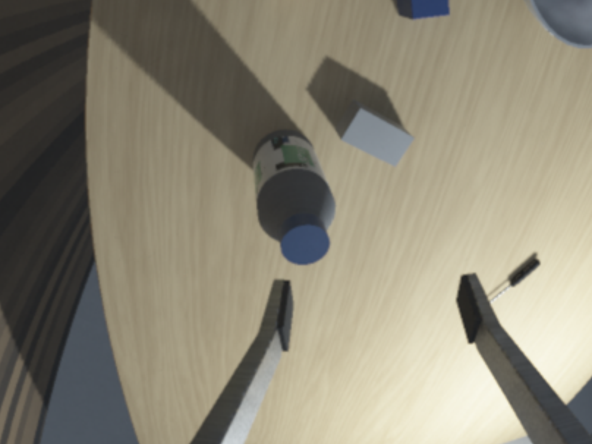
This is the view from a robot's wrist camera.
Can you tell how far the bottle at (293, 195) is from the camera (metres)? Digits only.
0.252

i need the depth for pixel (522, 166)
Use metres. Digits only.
0.381

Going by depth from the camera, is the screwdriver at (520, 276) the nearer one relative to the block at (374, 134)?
No.

